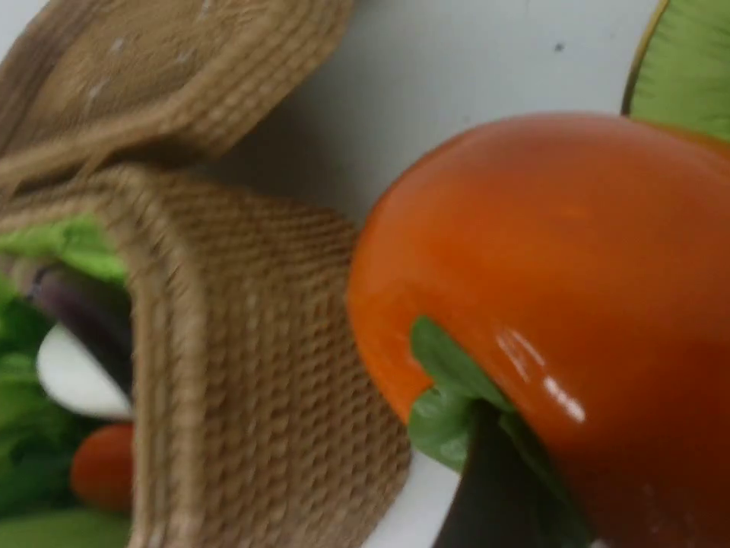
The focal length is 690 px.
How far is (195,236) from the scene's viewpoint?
0.24m

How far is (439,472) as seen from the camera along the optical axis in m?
0.29

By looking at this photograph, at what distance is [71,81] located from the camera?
1.354 feet

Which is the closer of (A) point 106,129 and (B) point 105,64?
(A) point 106,129

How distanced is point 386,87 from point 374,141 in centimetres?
2.5

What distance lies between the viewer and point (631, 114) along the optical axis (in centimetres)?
21.2

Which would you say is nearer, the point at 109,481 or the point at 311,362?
the point at 311,362

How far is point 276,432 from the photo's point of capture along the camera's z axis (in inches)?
9.37

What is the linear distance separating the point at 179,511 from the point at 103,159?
153 mm

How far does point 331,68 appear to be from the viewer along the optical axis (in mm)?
344

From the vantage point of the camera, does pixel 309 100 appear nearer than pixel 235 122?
No

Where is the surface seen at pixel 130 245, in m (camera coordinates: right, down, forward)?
(-0.079, -0.010, 0.237)

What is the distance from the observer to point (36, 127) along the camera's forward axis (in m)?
0.41

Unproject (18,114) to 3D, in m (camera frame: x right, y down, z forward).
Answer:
(-0.205, -0.094, 0.421)

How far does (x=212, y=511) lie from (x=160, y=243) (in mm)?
88

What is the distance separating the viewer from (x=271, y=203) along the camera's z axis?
0.978 ft

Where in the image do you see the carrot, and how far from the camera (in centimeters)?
(101, 464), 33.5 centimeters

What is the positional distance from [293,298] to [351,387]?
0.04 meters
